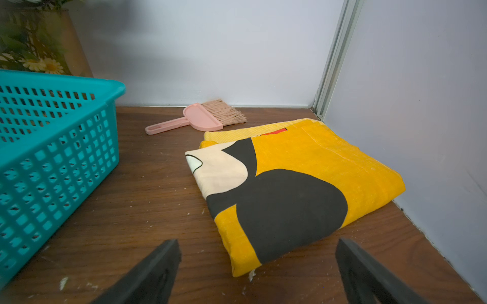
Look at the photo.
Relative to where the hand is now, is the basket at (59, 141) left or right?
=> Looks like left.
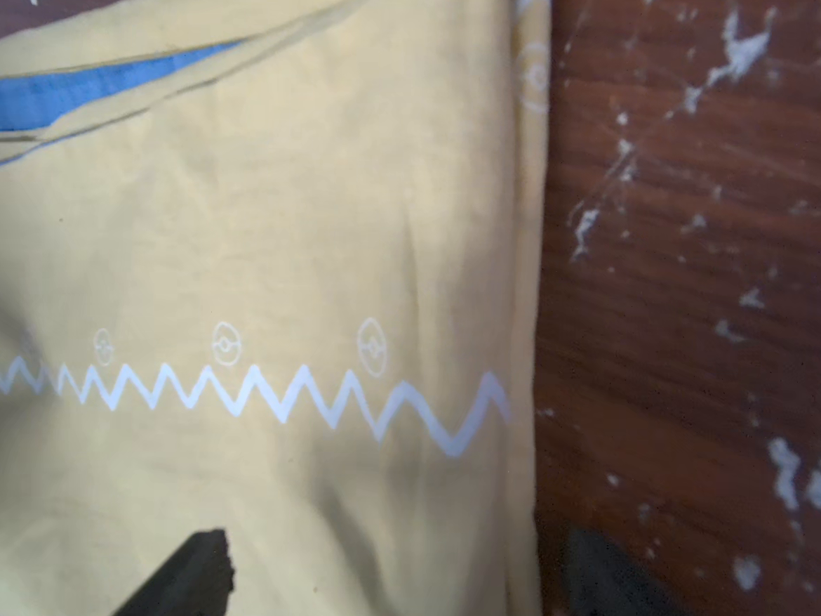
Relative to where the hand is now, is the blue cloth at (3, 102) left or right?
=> Looks like left.
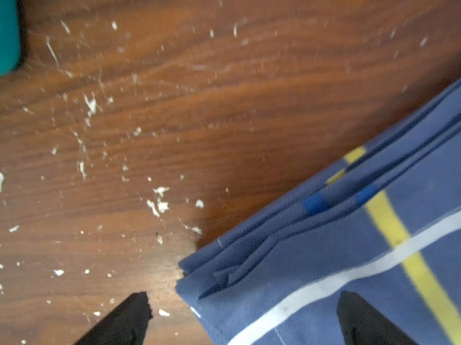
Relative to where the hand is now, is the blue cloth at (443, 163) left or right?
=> Looks like right.
